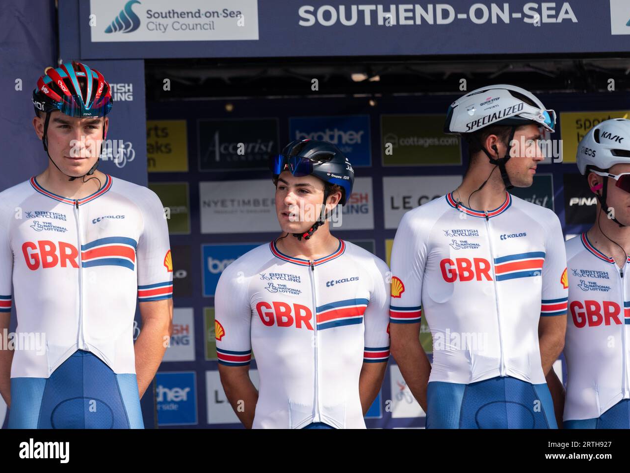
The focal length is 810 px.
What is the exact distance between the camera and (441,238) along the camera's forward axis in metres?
4.10

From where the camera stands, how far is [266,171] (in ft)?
21.2

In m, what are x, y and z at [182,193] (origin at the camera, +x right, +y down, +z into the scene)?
(-1.06, -0.34, 6.50)

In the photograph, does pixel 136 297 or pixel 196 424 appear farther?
pixel 196 424

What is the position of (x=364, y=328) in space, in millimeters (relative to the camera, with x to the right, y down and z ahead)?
(248, 459, 4043)

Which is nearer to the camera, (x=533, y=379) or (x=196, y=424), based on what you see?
(x=533, y=379)

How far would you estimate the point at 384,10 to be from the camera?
182 inches

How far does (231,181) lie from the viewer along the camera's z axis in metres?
6.47

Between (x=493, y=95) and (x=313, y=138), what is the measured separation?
2515mm

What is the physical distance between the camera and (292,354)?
3.89 m

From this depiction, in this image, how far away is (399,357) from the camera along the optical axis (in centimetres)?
418

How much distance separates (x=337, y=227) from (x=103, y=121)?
108 inches

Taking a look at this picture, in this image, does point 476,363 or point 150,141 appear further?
point 150,141

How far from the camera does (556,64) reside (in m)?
6.28

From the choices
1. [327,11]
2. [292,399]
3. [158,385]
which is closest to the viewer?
[292,399]

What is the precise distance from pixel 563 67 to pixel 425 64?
1097 mm

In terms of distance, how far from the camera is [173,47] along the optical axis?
4.52 metres

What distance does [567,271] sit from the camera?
4.40m

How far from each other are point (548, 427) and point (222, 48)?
8.78ft

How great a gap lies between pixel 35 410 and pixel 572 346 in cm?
278

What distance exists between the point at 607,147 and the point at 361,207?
2522mm

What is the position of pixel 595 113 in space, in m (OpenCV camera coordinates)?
(2.26, -0.99, 6.53)

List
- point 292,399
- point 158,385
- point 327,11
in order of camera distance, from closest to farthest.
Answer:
1. point 292,399
2. point 327,11
3. point 158,385
